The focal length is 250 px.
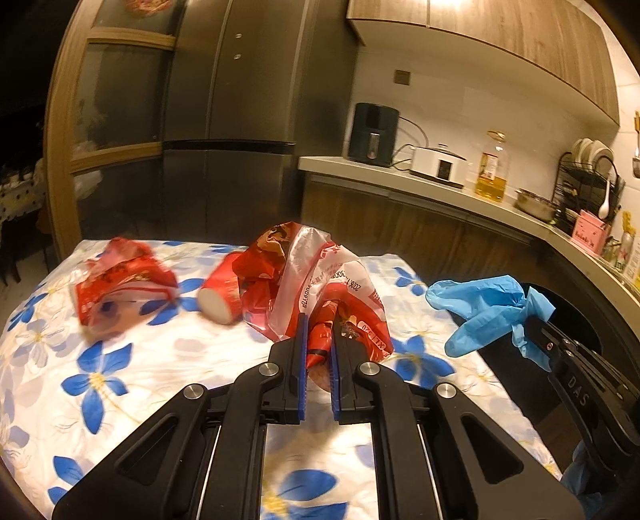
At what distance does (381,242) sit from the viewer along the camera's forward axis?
89.1 cm

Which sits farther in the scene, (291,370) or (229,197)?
(229,197)

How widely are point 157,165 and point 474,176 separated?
169.6 centimetres

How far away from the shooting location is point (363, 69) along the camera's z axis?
42.71 inches

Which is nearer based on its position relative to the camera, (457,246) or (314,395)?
(314,395)

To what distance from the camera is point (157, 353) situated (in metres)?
0.206

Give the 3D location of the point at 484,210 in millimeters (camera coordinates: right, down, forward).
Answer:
(555, -170, 694)

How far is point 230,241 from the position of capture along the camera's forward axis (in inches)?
38.13

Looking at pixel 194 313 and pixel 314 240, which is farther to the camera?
pixel 194 313

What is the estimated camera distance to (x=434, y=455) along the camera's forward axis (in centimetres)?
4.8

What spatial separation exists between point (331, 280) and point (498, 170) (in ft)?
3.946

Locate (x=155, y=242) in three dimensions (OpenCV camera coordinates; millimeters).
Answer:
(-342, -38, 433)

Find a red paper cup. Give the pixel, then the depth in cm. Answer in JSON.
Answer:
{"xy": [222, 294], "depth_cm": 25.0}

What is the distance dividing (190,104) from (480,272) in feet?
4.399

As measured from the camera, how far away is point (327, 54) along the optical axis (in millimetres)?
750

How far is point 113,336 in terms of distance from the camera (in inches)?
7.97

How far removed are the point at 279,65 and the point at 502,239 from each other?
97.5 cm

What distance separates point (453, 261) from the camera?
813 mm
